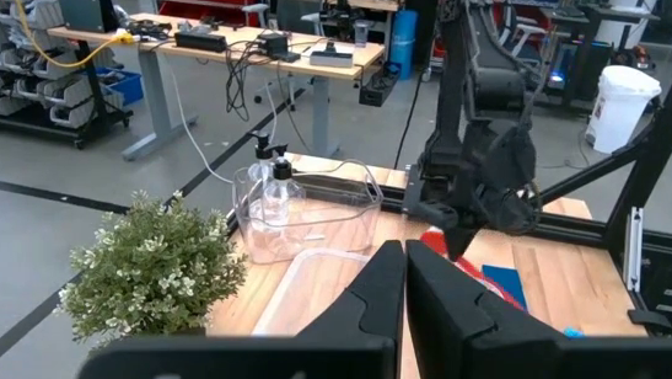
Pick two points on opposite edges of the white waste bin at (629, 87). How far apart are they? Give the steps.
Physical size ≈ 58.2 cm
Edges: (594, 137), (638, 71)
Apparent size = √((638 - 594)² + (137 - 71)²) = 79 px
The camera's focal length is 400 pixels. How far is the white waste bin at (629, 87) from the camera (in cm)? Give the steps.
Depth = focal length × physical size / apparent size = 400 × 58.2 / 79 = 294.7 cm
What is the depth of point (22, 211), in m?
2.08
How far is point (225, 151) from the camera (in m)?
2.78
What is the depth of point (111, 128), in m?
2.94
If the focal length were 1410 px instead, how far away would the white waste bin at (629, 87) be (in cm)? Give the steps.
Depth = focal length × physical size / apparent size = 1410 × 58.2 / 79 = 1038.8 cm
